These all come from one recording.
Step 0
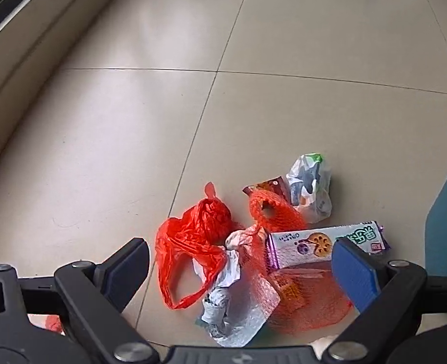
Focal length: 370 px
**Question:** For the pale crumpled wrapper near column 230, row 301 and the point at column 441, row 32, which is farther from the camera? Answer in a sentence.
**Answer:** Between the point at column 441, row 32 and the pale crumpled wrapper near column 230, row 301, the one that lies farther from the camera is the point at column 441, row 32.

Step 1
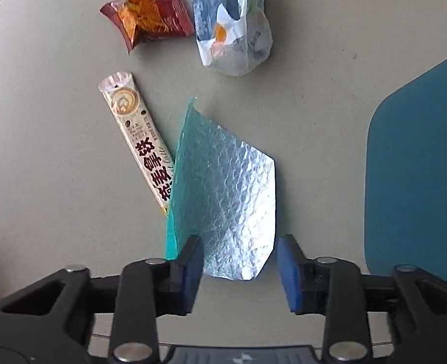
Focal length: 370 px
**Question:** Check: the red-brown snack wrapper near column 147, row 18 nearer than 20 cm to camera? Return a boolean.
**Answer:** false

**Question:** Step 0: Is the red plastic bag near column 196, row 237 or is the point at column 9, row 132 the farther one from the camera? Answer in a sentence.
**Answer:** Out of the red plastic bag near column 196, row 237 and the point at column 9, row 132, the one further from the camera is the point at column 9, row 132.

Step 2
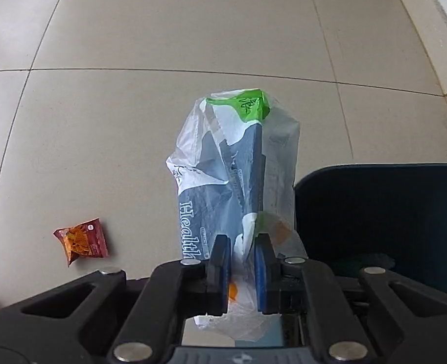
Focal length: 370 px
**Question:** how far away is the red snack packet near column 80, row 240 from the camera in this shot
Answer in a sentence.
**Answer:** The camera sees the red snack packet near column 80, row 240 at a depth of 49.1 cm.

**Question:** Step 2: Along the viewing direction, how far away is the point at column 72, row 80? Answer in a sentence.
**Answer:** The estimated depth of the point at column 72, row 80 from the camera is 62.3 cm.

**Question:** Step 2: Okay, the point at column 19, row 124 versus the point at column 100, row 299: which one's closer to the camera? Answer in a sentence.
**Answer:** Of the point at column 19, row 124 and the point at column 100, row 299, nearest the camera position is the point at column 100, row 299.

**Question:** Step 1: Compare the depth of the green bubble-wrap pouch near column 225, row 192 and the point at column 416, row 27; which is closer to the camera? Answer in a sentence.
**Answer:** Of the green bubble-wrap pouch near column 225, row 192 and the point at column 416, row 27, the one in front from the camera's view is the green bubble-wrap pouch near column 225, row 192.

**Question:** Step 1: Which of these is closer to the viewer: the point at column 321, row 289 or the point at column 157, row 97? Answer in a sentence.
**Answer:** Of the point at column 321, row 289 and the point at column 157, row 97, the camera is closer to the point at column 321, row 289.

